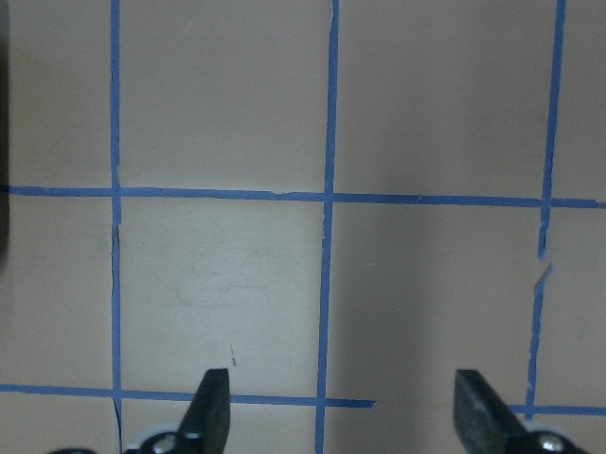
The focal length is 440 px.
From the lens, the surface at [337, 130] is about 19.1in away.
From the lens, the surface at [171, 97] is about 19.1in away.
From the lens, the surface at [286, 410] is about 20.2in away.
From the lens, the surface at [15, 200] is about 19.7in away.
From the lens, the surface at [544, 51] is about 18.5in away.
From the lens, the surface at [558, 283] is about 19.4in away.
